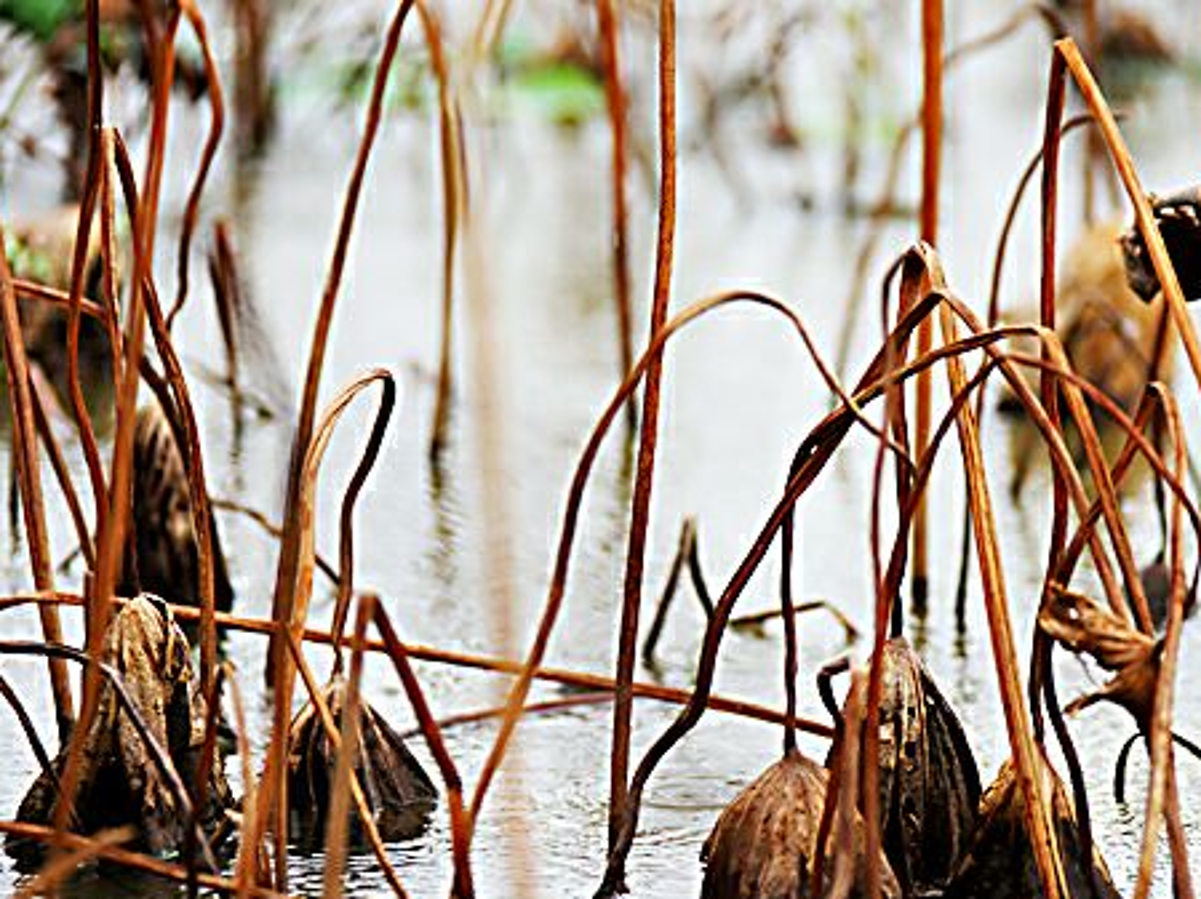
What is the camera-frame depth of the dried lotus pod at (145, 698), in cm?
359.5
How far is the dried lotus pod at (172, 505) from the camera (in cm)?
398.9
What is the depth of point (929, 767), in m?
3.548
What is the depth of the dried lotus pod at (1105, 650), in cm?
338.7
